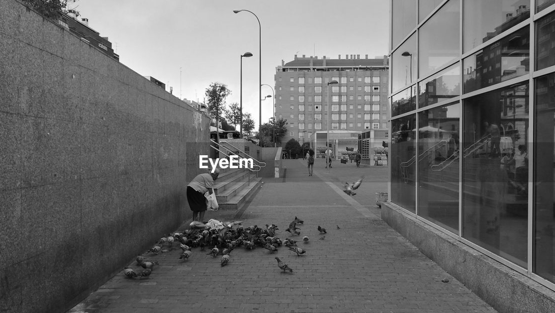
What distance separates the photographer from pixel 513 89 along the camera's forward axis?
4479 mm

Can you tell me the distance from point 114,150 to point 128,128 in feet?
2.06

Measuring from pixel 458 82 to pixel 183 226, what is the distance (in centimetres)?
663

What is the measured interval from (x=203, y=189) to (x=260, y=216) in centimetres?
270

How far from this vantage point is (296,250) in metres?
6.97

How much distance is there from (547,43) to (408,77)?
14.9ft

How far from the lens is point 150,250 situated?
712 cm

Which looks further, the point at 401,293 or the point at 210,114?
the point at 210,114

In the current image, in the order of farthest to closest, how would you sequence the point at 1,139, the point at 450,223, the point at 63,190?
the point at 450,223
the point at 63,190
the point at 1,139

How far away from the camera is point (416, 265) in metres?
6.33

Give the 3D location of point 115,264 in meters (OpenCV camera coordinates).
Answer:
(-2.23, 1.48, 5.81)

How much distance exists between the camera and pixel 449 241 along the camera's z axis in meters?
5.82

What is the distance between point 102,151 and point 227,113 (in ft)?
137

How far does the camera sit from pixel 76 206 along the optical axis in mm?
4646

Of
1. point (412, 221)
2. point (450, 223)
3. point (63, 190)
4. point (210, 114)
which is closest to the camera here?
point (63, 190)

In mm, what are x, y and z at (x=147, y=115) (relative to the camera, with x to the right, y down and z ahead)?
(-2217, -699, 7257)

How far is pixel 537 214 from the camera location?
13.1 feet

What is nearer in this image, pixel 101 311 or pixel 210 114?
pixel 101 311

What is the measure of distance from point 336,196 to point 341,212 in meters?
4.25

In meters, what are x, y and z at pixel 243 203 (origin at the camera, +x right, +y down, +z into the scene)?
(-1.09, 1.51, 13.43)

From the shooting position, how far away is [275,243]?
771cm

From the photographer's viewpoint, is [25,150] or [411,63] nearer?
[25,150]

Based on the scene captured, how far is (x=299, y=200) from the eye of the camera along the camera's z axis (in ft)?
49.6
